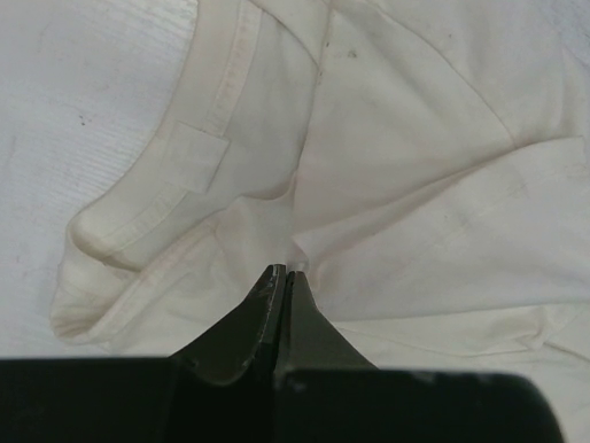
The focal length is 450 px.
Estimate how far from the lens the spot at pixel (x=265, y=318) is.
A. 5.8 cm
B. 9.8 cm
B

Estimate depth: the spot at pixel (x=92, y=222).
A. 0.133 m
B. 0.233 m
B

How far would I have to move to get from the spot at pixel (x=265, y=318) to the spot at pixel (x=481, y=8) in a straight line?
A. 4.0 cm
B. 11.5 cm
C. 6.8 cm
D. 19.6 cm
D

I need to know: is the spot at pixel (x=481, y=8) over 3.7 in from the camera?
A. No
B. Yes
B

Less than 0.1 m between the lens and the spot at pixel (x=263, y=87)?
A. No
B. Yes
A

